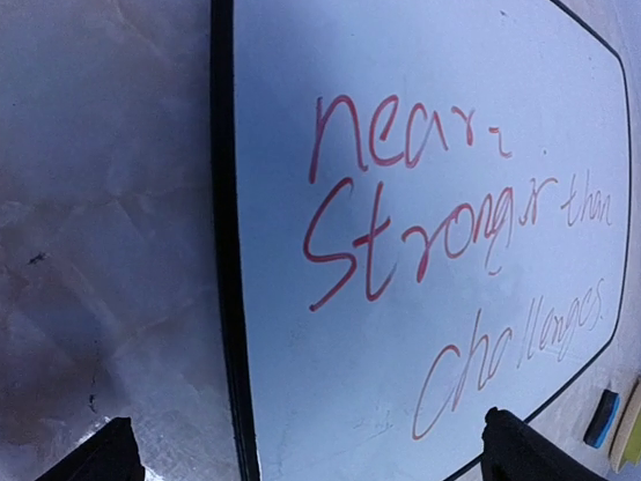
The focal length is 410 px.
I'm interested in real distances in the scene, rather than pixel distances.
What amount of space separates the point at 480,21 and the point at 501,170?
76 mm

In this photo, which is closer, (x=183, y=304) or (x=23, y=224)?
(x=23, y=224)

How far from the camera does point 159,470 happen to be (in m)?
0.111

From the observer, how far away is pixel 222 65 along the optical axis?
0.110 m

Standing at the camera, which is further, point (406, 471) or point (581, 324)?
point (581, 324)

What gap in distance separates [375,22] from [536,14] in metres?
0.147

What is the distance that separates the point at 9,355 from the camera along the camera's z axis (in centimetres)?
8.5

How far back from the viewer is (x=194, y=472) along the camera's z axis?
119 mm

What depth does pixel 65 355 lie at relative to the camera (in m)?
0.094

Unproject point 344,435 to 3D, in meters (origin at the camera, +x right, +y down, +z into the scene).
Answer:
(0.010, 0.077, 0.149)

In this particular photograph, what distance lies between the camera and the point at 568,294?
0.840 ft

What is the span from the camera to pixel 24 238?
0.086 metres

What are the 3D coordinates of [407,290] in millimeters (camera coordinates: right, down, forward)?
(34, 20, 157)

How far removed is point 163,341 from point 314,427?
0.066 metres

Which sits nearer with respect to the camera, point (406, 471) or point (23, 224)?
point (23, 224)

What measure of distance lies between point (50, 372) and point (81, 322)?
0.018 metres

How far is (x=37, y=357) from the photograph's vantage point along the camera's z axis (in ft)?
0.293

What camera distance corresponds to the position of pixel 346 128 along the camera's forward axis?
134 millimetres

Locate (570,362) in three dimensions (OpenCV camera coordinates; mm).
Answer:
(207, 100, 284)

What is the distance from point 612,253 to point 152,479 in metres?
0.394

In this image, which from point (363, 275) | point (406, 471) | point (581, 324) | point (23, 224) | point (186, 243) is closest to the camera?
point (23, 224)

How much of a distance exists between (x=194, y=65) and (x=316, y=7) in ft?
0.160

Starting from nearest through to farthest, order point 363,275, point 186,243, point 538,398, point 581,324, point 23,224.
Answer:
point 23,224, point 186,243, point 363,275, point 538,398, point 581,324
